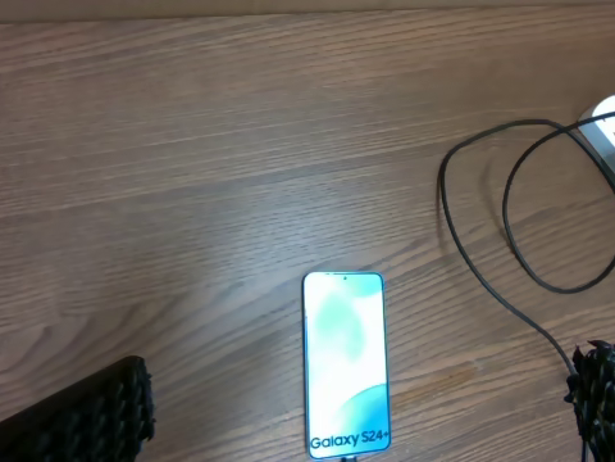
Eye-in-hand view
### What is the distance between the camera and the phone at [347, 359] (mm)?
372

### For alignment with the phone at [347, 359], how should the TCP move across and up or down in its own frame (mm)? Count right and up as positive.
[-4, -194]

